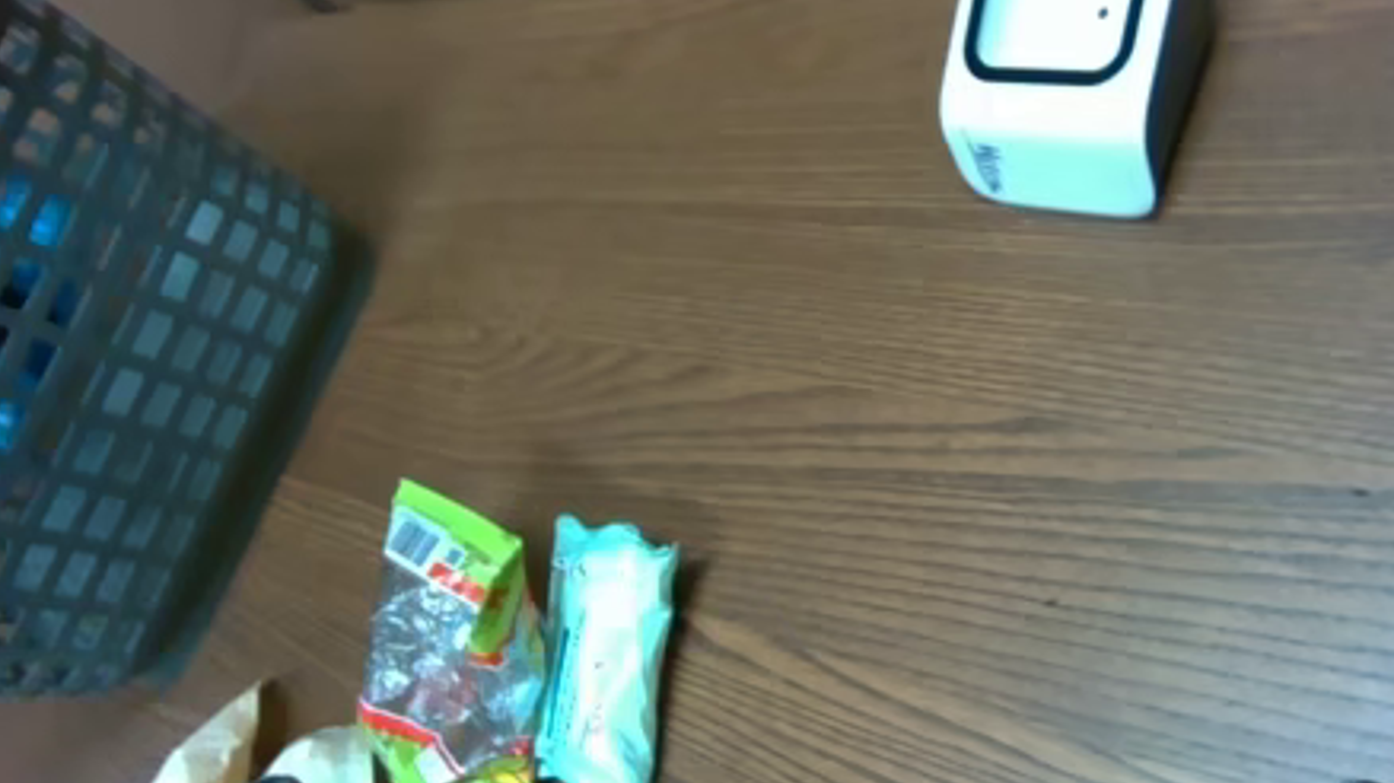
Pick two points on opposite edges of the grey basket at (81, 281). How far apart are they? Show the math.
True size ≈ 37.7 cm
Edges: (84, 30), (84, 689)
Apparent size = 689 - 30 = 659 px
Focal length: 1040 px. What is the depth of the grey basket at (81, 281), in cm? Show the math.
Distance from the camera = focal length * true size / apparent size = 1040 * 37.7 / 659 = 59.5 cm
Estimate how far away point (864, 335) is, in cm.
48.7
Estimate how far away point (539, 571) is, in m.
0.543
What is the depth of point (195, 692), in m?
0.664
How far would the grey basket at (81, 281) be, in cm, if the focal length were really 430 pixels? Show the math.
Distance from the camera = focal length * true size / apparent size = 430 * 37.7 / 659 = 24.6 cm
